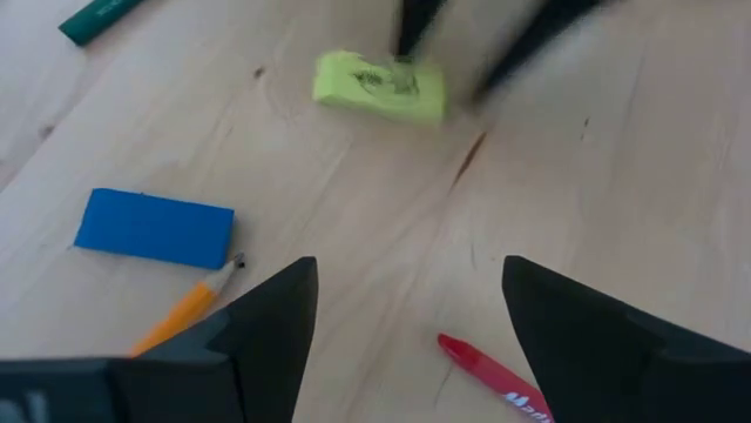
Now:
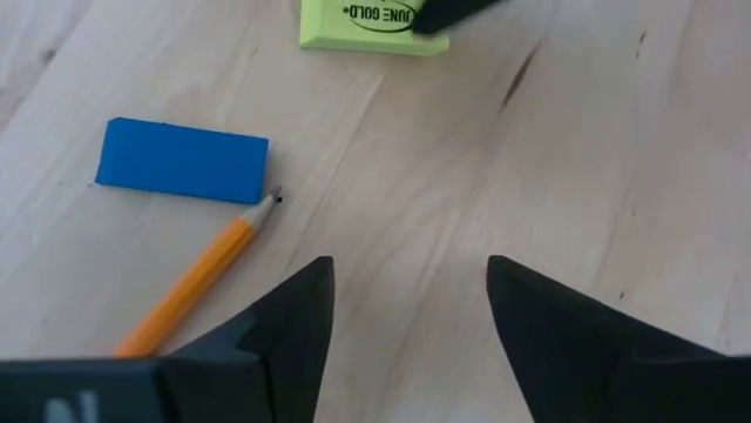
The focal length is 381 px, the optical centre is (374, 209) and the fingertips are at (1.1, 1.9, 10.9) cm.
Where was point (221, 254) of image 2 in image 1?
[181, 316]
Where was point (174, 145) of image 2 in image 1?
[147, 214]
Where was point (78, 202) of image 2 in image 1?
[56, 263]
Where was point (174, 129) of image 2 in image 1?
[149, 199]
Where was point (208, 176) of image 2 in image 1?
[175, 243]
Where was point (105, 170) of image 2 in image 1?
[83, 235]
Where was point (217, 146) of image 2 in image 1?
[186, 215]
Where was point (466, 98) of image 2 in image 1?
[423, 171]
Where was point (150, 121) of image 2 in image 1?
[129, 192]
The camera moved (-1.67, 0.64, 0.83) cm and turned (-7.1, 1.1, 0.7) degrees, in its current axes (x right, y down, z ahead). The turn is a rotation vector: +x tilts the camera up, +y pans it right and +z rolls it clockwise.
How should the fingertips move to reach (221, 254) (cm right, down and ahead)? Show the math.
Same point in image 1: (181, 316)
Lens distortion: small
Without the rotation = (181, 316) rotated by (7.1, -1.1, -0.7) degrees = (178, 270)
Shift in x = 178 - 221 = -43 px
Pixels from centre = 178 - 374 = -196 px
Depth = (focal length * move right - pixels from centre * move ahead) / shift = (381 * (-1.67) - (-196) * 0.83) / (-43) = (-636.27 - (-162.68)) / (-43) = -473.59 / (-43) = 11.0 cm
Right of the camera = (x - centre x) * depth / focal length = (221 - 374) * 11.0 / 381 = -4.4 cm
Down from the camera = (y - centre y) * depth / focal length = (254 - 209) * 11.0 / 381 = 1.3 cm
Offset = (right, down, depth) - fingertips = (-4.4, 1.3, 11.0) - (1.1, 1.9, 10.9) = (-5.5, -0.6, 0.1) cm
Between the fingers? no
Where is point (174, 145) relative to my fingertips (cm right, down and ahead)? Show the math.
Same point in image 1: (147, 214)
Lens distortion: small
Without the rotation = (147, 214) rotated by (7.1, -1.1, -0.7) degrees = (135, 169)
Shift in x = 135 - 174 = -39 px
Pixels from centre = 135 - 374 = -239 px
Depth = (focal length * move right - pixels from centre * move ahead) / shift = (381 * (-1.67) - (-239) * 0.83) / (-39) = (-636.27 - (-198.37)) / (-39) = -437.9 / (-39) = 11.2 cm
Right of the camera = (x - centre x) * depth / focal length = (174 - 374) * 11.2 / 381 = -5.9 cm
Down from the camera = (y - centre y) * depth / focal length = (145 - 209) * 11.2 / 381 = -1.9 cm
Offset = (right, down, depth) - fingertips = (-5.9, -1.9, 11.2) - (1.1, 1.9, 10.9) = (-7.0, -3.8, 0.3) cm
Between the fingers? no
